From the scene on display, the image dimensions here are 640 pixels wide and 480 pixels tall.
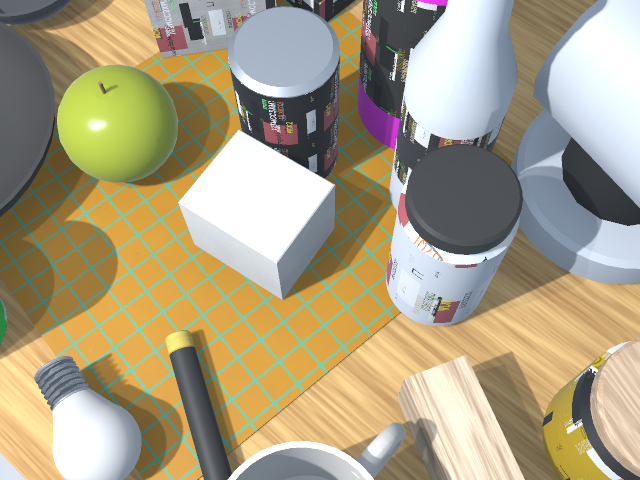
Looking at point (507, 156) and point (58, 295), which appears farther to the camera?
point (507, 156)

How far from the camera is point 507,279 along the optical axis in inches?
20.25

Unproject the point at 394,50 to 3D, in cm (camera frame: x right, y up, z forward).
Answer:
(4.5, 11.5, 46.0)

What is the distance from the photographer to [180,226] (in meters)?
0.53

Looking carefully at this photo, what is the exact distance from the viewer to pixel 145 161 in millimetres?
504

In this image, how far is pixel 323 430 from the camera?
1.554 feet

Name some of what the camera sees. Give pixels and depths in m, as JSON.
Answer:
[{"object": "mug", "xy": [321, 460], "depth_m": 0.397}, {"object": "bulb", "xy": [87, 426], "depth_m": 0.426}]

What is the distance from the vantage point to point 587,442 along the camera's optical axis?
39.1cm

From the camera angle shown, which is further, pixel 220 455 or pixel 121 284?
pixel 121 284

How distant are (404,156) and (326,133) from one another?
0.05 m

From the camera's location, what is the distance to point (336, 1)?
59.3 cm

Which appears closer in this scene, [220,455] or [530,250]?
[220,455]

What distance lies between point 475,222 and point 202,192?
0.17 m

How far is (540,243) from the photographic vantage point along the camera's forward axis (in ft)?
1.67

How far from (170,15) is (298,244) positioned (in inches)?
8.15

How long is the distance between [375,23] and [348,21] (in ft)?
0.51

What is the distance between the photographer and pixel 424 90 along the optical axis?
0.40m

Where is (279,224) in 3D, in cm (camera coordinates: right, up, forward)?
(-2.4, 0.9, 46.0)
